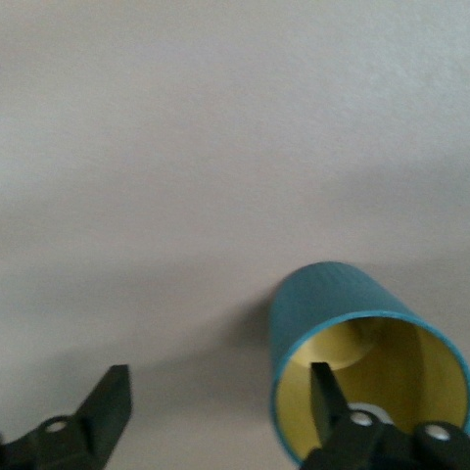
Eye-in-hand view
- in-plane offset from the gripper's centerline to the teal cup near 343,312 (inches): right by 1.9, up by 1.2
